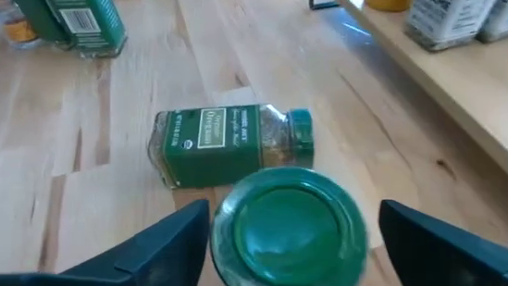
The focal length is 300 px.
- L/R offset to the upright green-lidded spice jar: 0.5 cm to the left
